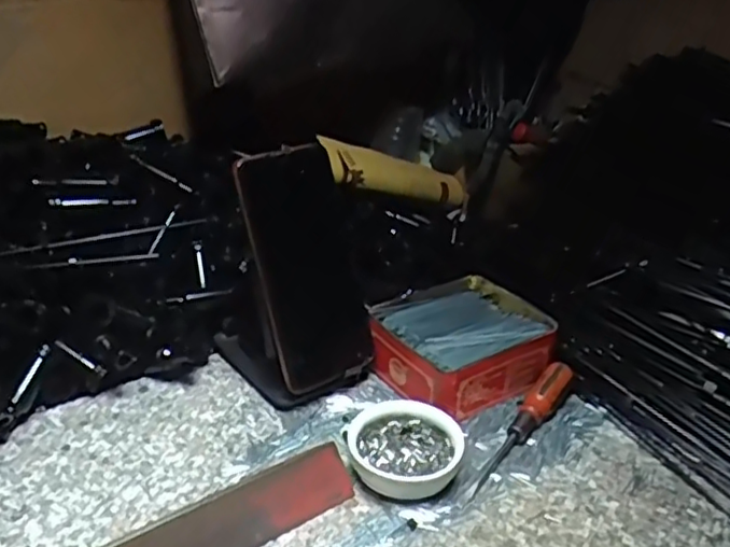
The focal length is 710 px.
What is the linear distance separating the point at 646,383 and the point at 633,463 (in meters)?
0.072

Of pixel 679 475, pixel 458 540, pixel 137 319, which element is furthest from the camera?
pixel 137 319

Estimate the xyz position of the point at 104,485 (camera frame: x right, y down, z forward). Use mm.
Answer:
(-161, 131, 437)

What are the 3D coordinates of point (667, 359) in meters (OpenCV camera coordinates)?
(0.229, 0.065, 0.535)

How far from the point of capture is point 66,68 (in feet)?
2.161

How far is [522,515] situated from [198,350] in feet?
0.861

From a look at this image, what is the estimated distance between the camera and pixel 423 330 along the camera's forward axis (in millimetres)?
538

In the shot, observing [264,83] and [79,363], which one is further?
[264,83]

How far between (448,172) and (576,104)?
163 mm

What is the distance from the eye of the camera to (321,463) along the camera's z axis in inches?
17.18

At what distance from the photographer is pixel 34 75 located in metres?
0.646

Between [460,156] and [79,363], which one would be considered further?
[460,156]

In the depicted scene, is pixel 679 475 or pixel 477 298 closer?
pixel 679 475

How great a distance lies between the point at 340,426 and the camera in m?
0.494

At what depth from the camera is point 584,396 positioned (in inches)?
21.02

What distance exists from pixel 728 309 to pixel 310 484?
0.359 metres

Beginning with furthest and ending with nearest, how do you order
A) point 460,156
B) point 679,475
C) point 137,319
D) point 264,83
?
point 460,156
point 264,83
point 137,319
point 679,475

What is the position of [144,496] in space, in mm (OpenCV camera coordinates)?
(-134, 136, 429)

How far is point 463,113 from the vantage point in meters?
0.817

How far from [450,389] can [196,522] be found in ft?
0.635

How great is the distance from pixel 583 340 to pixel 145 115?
0.468m

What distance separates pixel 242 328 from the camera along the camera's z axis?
564 millimetres

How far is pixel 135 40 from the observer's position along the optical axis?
0.683 m
